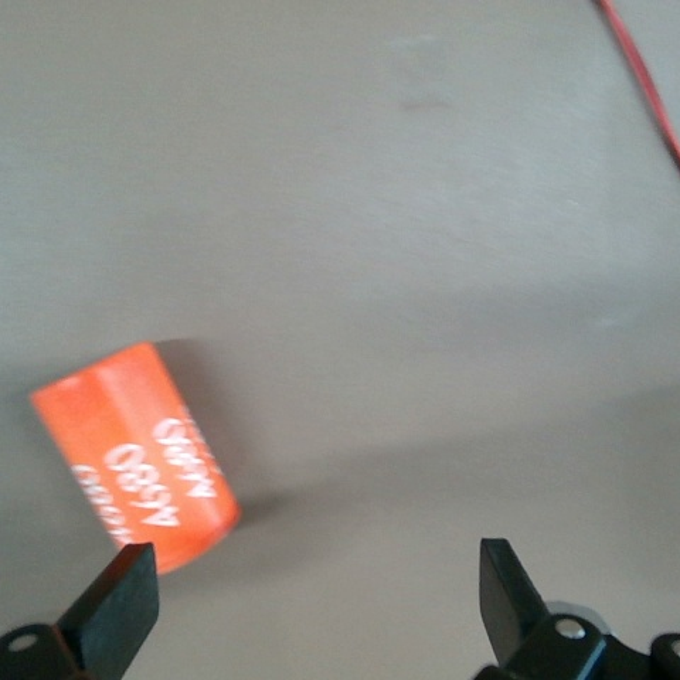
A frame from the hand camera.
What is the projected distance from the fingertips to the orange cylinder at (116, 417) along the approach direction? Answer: 1.4 inches.
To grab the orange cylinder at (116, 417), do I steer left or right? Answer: Left.
